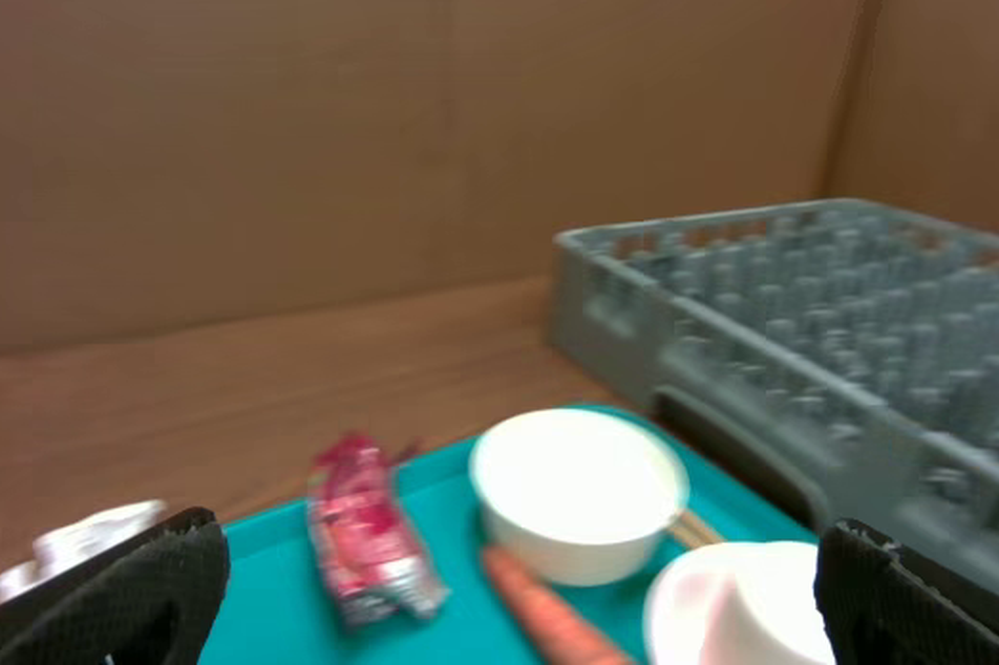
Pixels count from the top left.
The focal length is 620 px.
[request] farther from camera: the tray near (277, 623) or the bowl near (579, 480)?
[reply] the bowl
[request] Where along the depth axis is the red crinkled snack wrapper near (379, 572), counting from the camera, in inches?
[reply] 12.9 inches
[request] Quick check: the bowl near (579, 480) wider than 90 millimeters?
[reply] yes
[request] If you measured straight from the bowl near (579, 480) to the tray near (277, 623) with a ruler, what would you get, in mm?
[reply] 177 millimeters
